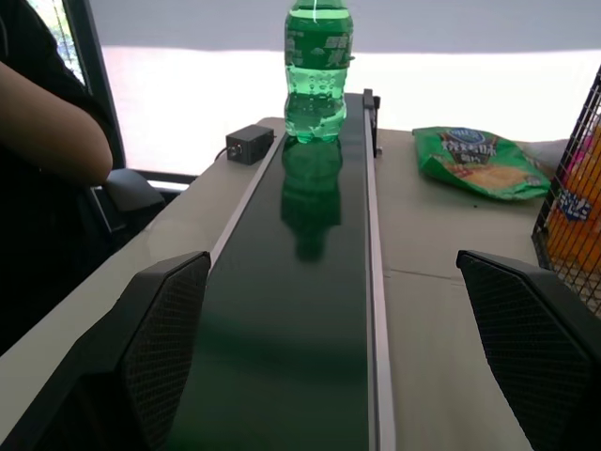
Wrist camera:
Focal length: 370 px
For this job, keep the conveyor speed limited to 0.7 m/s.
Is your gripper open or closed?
My gripper is open.

Does the spot at (169, 225) or the spot at (554, 379) sit farther from the camera? Use a full sentence.
As for the spot at (169, 225) and the spot at (554, 379), the farther away is the spot at (169, 225).

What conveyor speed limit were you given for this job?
0.7 m/s

checking depth order, the spot at (407, 188) or the small translucent green plastic bottle at (318, 66) nearer the camera? Use a full sentence.
In the comparison between the spot at (407, 188) and the small translucent green plastic bottle at (318, 66), the closer to the camera is the small translucent green plastic bottle at (318, 66).

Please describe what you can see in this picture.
A green plastic bottle stands on a dark, shiny conveyor belt running along a light tabletop, with a small black box to its left, a green snack bag and a black mesh container to its right, part of a person's arm at the left, and two black gripper fingers in the foreground.

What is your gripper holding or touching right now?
My gripper isn't holding anything.

